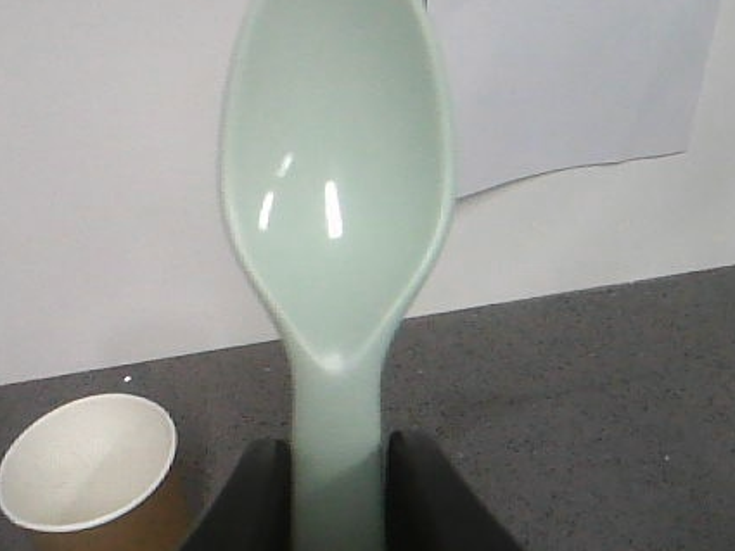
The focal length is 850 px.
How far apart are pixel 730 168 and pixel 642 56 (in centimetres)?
13.4

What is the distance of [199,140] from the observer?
1.925 feet

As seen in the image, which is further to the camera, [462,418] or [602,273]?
[602,273]

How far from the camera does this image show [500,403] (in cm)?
61.0

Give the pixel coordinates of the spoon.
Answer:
(336, 228)

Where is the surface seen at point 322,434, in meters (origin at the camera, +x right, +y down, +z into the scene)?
(-0.006, 0.021, 0.111)

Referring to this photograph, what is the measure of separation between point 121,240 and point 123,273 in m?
0.030

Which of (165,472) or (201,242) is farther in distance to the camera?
(201,242)

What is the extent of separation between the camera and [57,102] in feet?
1.824

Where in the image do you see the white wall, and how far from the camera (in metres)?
(26,163), 0.576 metres

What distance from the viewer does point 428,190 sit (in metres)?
0.132

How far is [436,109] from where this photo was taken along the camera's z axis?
0.456 feet

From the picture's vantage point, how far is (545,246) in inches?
26.88

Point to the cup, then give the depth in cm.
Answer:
(94, 489), 46.6 cm

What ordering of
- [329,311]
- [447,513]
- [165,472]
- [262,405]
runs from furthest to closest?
[262,405] → [165,472] → [329,311] → [447,513]

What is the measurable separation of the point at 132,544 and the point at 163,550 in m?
0.026

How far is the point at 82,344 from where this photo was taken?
0.668 metres

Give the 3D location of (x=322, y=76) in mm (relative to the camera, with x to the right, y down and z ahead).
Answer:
(-7, -33, 140)

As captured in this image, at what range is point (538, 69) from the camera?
0.584 metres

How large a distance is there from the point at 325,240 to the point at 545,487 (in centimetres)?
45.6
